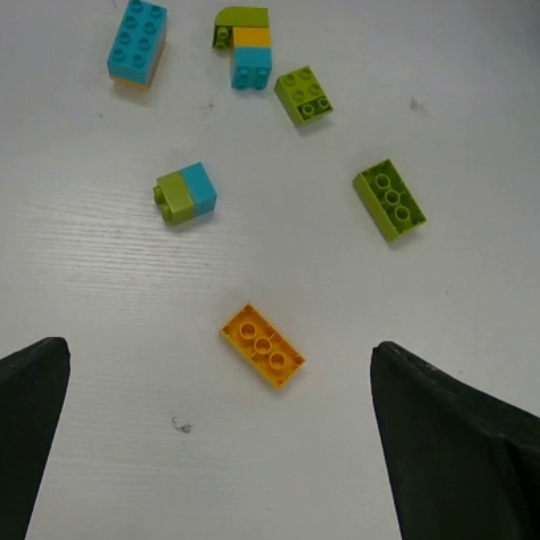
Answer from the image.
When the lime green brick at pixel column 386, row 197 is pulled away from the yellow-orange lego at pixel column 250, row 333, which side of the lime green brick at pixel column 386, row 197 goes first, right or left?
right
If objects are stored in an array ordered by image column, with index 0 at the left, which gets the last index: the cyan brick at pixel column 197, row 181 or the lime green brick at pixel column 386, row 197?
the lime green brick
